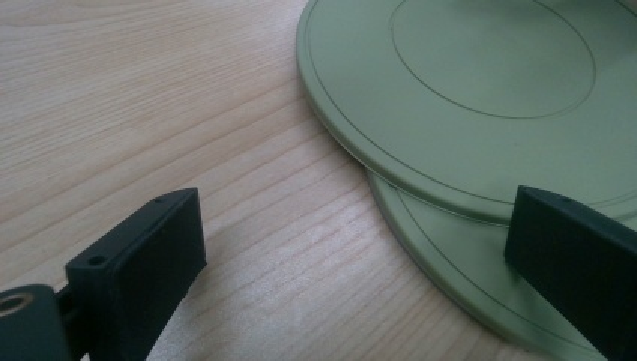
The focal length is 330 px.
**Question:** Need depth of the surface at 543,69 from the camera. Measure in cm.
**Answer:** Somewhere near 13.2 cm.

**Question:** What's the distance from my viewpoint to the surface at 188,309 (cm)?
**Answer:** Estimated at 10.0 cm.

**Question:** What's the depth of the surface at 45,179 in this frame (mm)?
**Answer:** The depth is 117 mm.

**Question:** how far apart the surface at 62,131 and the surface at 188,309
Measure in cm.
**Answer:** About 8.8 cm, straight-line.

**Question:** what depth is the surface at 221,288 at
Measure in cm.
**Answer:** Looks like 10.3 cm.

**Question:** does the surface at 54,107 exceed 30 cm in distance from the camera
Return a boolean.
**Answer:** False

